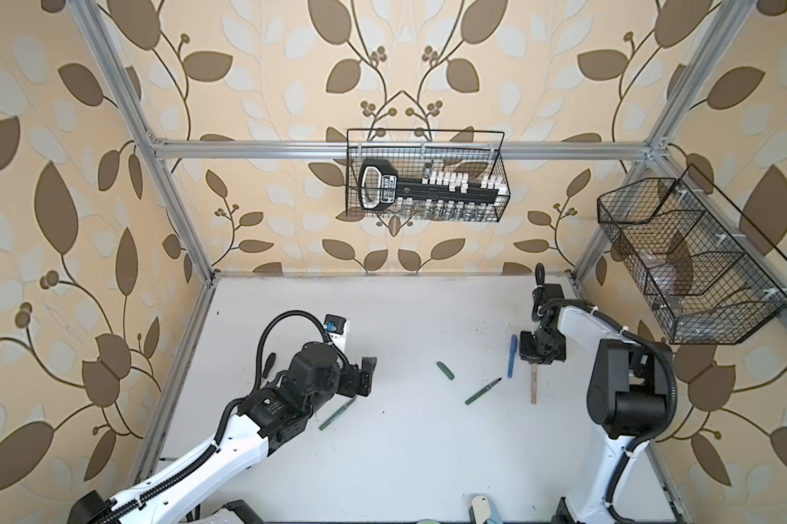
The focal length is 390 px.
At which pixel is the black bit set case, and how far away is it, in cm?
(434, 194), 84.6 cm
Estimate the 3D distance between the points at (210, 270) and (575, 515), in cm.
114.5
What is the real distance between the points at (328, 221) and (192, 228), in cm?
39.9
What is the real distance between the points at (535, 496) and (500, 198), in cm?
64.6
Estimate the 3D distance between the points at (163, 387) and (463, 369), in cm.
79.2
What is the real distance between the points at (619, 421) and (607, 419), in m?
0.014
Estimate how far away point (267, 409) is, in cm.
55.3
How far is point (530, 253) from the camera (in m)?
1.187
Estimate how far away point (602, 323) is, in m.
0.644
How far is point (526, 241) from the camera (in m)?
1.160
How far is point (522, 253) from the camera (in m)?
1.190
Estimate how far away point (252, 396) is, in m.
0.580
